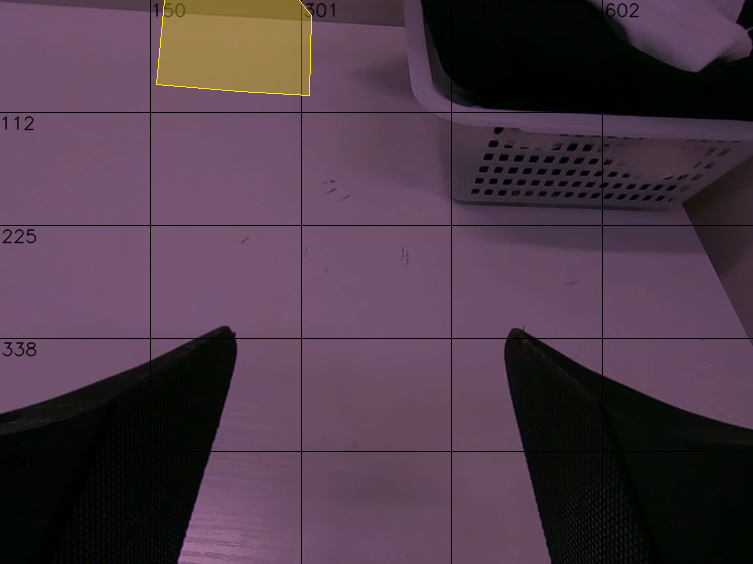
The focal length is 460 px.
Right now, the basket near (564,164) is 23.9 centimeters from the gripper tips.
